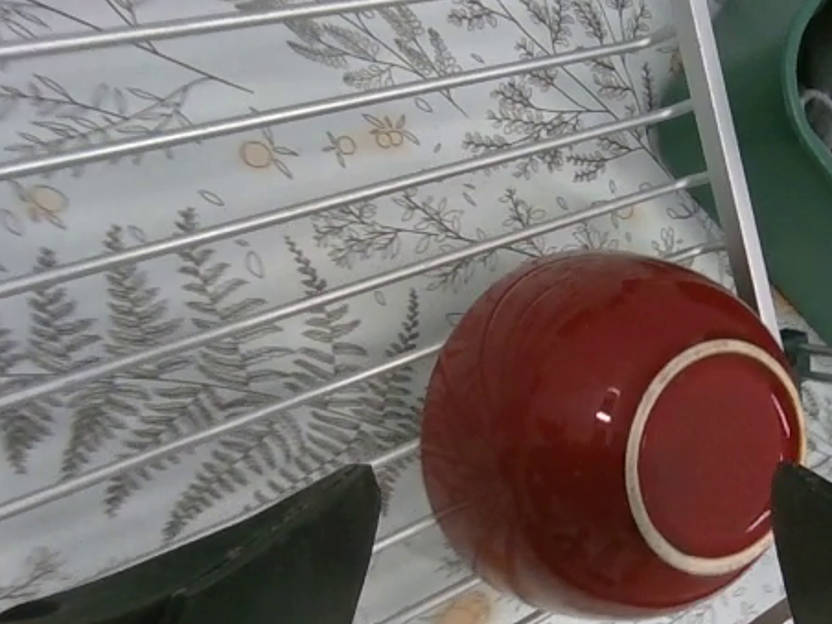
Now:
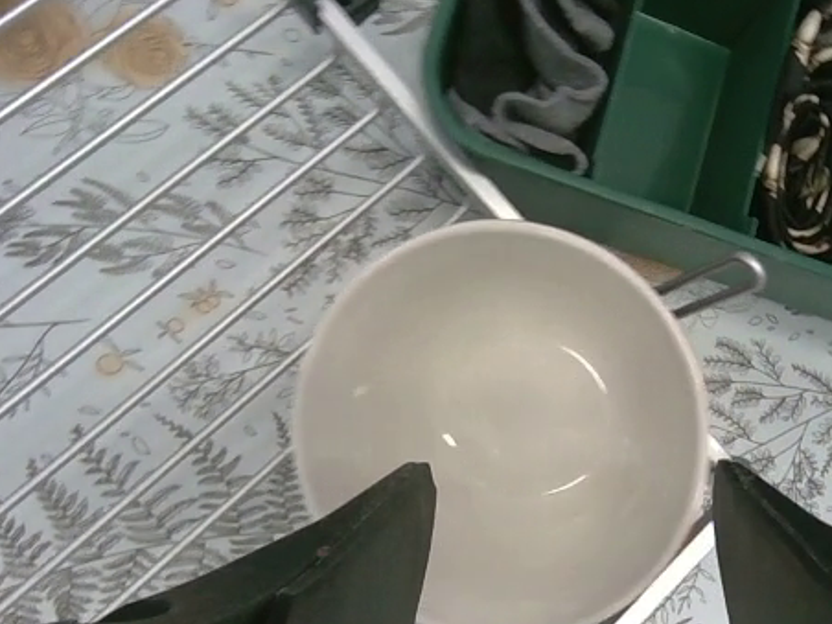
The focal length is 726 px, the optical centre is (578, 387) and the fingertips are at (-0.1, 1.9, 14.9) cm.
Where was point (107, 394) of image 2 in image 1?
[240, 190]
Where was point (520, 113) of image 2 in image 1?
[813, 114]
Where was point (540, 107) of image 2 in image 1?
out of view
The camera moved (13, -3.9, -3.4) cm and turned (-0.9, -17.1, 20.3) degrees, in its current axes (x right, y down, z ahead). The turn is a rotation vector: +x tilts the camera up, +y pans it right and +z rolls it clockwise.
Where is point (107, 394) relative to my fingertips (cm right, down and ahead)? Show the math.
In image 1: (240, 190)
Lens distortion: small
Corrected for the turn = (240, 190) rotated by (0.9, 17.1, -20.3) degrees = (430, 279)
Disparity in x = 430 - 107 = 323 px
Pixels from centre = 430 - 578 = -148 px
Depth = (focal length * move right - pixels from centre * move ahead) / disparity = (726 * 13 - (-148) * (-3.4)) / 323 = (9438 - 503.2) / 323 = 8934.8 / 323 = 27.7 cm
Right of the camera: about -18.2 cm
Down from the camera: about 0.3 cm
Offset = (right, down, depth) - fingertips = (-18.2, 0.3, 27.7) - (-0.1, 1.9, 14.9) = (-18.1, -1.6, 12.8) cm
Is that point where the fingertips would close? no
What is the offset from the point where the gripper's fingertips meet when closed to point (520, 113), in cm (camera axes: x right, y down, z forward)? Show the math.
In image 1: (813, 114)
Lens distortion: small
Corrected for the turn = (813, 114) rotated by (0.9, 17.1, -20.3) degrees = (947, -52)
Disparity in x = 947 - 520 = 427 px
Pixels from centre = 947 - 578 = 369 px
Depth = (focal length * move right - pixels from centre * move ahead) / disparity = (726 * 13 - 369 * (-3.4)) / 427 = (9438 - (-1254.6)) / 427 = 10692.6 / 427 = 25.0 cm
Right of the camera = (x - centre x) * depth / focal length = (520 - 578) * 25.0 / 726 = -2.0 cm
Down from the camera = (y - centre y) * depth / focal length = (113 - 387) * 25.0 / 726 = -9.4 cm
Offset = (right, down, depth) - fingertips = (-2.0, -9.4, 25.0) - (-0.1, 1.9, 14.9) = (-1.9, -11.3, 10.1) cm
Is that point where the fingertips would close? no
